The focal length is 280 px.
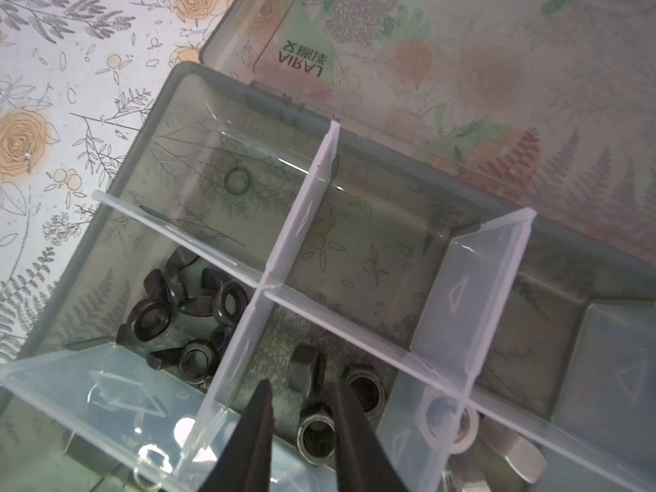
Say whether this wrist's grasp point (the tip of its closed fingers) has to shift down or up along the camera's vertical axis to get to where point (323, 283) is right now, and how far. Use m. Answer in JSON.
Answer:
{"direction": "up", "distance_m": 0.030}

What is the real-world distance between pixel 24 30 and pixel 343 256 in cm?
25.4

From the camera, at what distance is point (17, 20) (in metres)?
0.16

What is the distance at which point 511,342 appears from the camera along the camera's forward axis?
0.496ft

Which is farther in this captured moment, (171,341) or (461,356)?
(171,341)

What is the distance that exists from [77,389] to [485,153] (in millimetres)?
218

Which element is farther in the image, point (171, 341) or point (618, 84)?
point (618, 84)

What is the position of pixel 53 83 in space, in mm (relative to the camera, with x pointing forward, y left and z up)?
(160, 177, 99)

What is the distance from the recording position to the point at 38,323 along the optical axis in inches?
3.81

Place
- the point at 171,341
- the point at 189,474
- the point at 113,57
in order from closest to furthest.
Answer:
1. the point at 189,474
2. the point at 171,341
3. the point at 113,57

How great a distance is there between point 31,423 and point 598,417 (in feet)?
0.79

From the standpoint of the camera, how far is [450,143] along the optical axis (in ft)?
0.54

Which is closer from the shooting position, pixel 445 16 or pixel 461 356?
pixel 461 356

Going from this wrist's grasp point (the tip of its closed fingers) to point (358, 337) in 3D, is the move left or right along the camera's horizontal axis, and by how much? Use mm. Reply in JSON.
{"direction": "right", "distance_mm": 20}

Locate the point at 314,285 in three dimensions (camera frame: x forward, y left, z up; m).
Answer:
(0.150, 0.008, -0.020)

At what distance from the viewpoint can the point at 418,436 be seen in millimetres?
104

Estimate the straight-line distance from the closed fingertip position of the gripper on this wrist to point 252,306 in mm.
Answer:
33

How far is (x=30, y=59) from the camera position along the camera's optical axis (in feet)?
0.53

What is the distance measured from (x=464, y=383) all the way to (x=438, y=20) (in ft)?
0.62

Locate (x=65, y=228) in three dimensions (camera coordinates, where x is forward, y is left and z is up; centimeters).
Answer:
(15.0, 15.6, 1.0)

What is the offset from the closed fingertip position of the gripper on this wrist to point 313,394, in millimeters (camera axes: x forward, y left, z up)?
(45, -2, -21)

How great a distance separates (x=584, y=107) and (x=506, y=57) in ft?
0.17

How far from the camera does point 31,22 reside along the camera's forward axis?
164 millimetres

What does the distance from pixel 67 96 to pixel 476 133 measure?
252 millimetres

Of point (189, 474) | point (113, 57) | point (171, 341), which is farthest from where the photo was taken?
point (113, 57)

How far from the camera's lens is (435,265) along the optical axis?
153 mm

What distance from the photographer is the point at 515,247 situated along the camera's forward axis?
97mm
